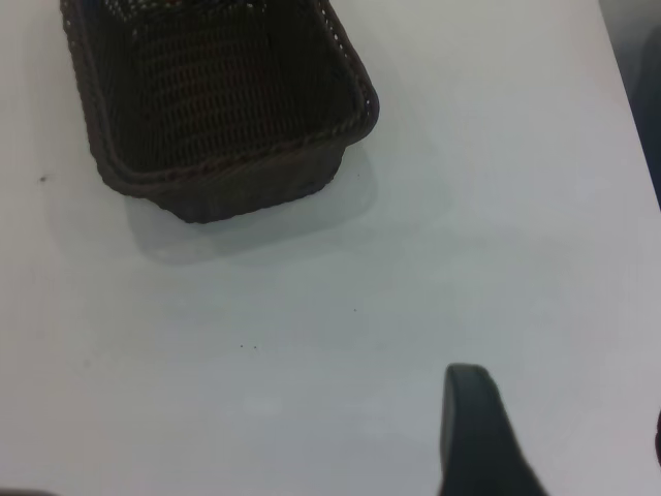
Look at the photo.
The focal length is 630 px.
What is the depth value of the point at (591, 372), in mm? I'd estimate 457 mm.
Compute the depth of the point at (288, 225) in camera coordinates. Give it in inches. 20.2 in, roughly.
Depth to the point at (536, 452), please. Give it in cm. I'd say 42.5 cm.
